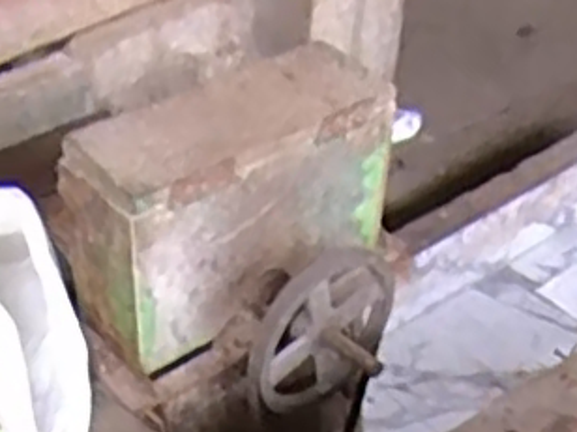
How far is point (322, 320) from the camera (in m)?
1.087
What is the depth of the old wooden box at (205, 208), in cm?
116.4
